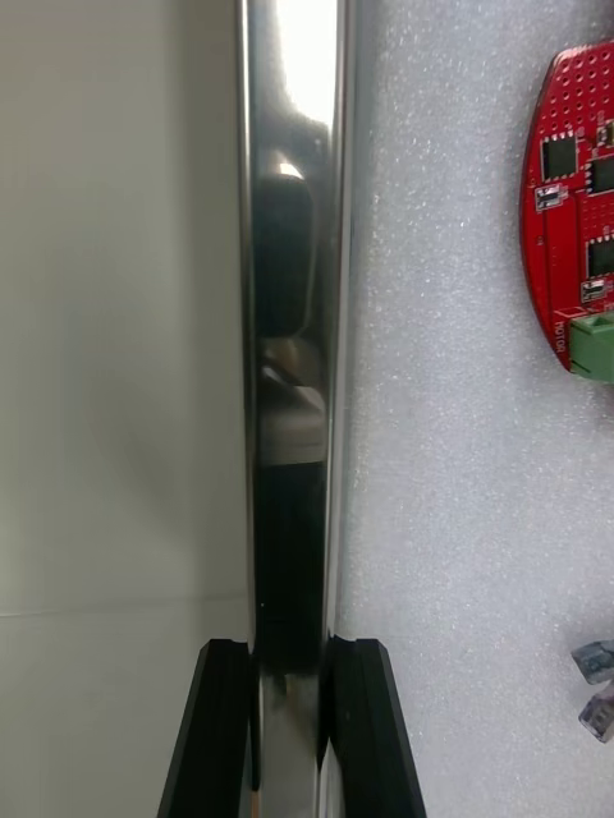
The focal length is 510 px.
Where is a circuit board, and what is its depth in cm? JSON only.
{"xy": [577, 283], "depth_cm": 10.1}
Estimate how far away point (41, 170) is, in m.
0.088
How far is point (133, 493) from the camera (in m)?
0.111
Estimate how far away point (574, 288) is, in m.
0.102
